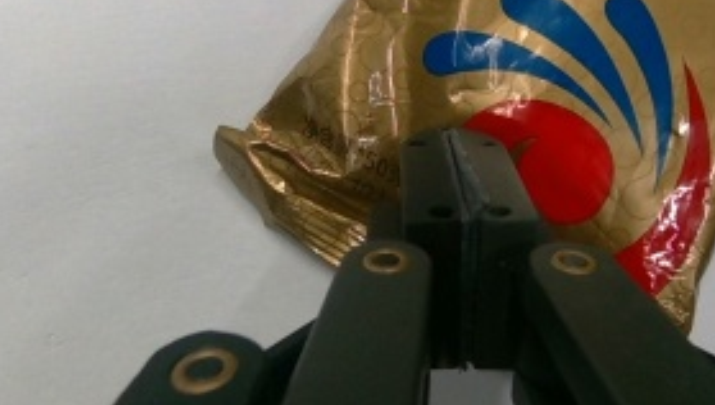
Operator: How much distance separates the camera from the surface at column 193, row 175?
Robot: roughly 11.8 cm
Operator: Is the surface at column 175, row 65 nearer to the camera than the surface at column 303, row 293, or the other way round?
Robot: the surface at column 303, row 293
Operator: For this image, determine the depth of the surface at column 254, row 142.
Robot: roughly 10.5 cm
Operator: Looking at this photo, what's the depth of the surface at column 29, row 242?
Robot: roughly 11.2 cm
